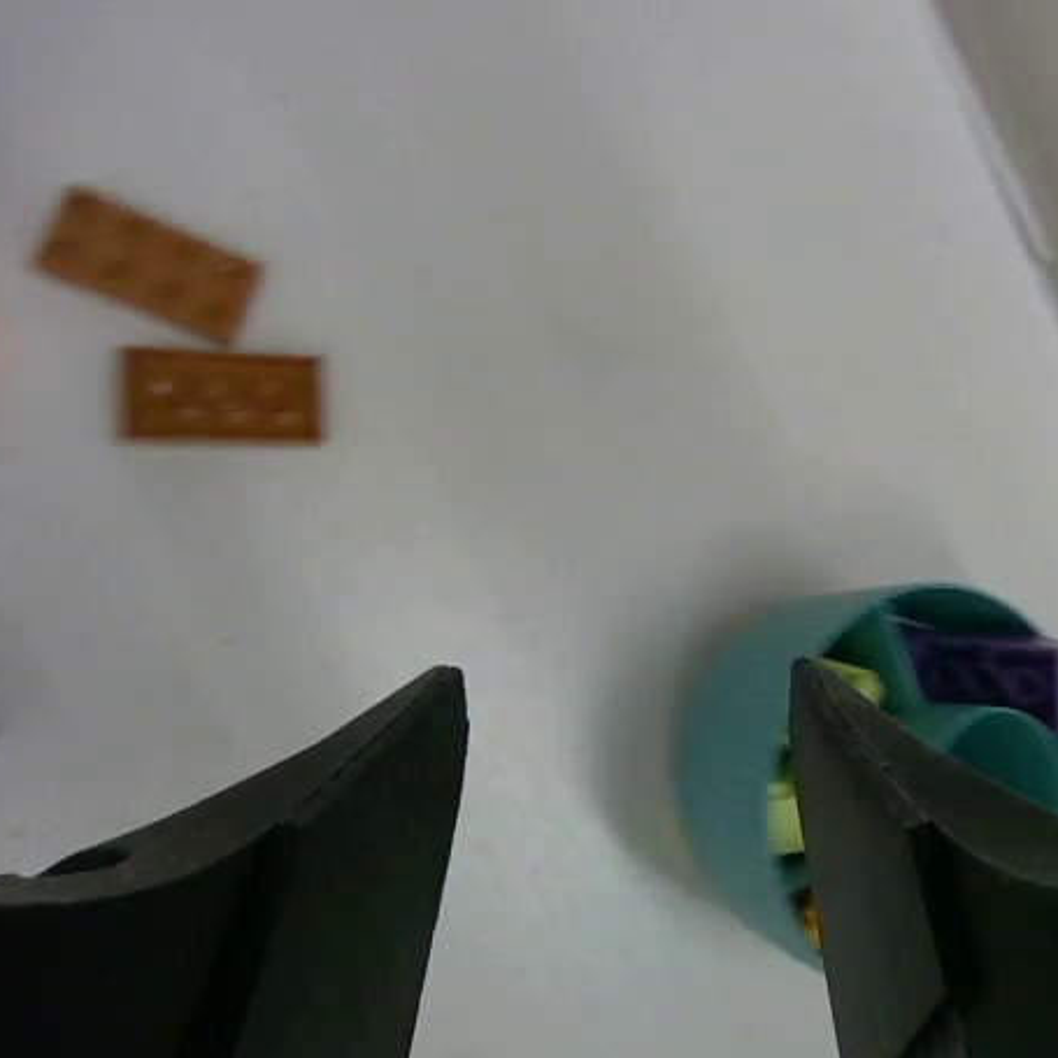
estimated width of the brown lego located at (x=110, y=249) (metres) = 0.031
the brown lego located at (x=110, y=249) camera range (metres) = 0.304
